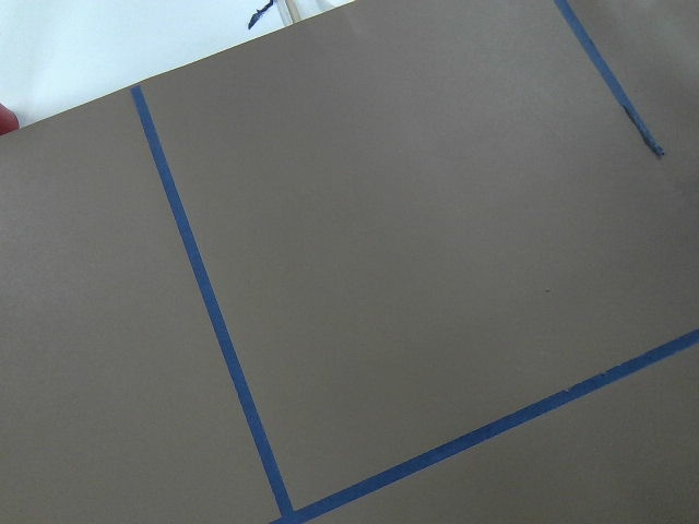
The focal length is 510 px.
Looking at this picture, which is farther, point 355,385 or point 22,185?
point 22,185

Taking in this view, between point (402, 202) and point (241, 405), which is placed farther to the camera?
point (402, 202)

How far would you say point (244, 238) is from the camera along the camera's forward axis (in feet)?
1.43

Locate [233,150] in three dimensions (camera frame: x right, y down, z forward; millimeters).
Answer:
(-105, -103, 455)

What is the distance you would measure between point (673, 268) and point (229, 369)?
37.2 cm

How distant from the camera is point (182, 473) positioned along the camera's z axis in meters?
0.39

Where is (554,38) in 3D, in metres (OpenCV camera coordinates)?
(0.190, -0.211, 0.472)

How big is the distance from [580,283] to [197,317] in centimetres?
31.7

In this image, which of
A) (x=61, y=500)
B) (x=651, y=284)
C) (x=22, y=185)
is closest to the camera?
(x=61, y=500)

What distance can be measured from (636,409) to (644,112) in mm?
258

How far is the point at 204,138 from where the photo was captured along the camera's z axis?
1.505ft

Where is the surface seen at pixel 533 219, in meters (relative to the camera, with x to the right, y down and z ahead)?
(0.156, -0.038, 0.431)

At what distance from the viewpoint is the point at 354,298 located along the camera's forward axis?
1.378ft

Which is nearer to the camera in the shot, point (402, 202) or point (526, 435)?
point (526, 435)

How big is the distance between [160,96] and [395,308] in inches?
11.48

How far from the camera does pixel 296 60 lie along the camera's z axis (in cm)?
47.5

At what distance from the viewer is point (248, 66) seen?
1.556 ft

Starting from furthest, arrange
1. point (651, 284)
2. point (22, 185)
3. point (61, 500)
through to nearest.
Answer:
point (22, 185), point (651, 284), point (61, 500)

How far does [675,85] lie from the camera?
0.46 m

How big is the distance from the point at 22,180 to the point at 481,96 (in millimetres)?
419

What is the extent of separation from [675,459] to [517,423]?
121mm

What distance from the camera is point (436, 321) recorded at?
0.41 meters

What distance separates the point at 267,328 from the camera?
41.6 centimetres
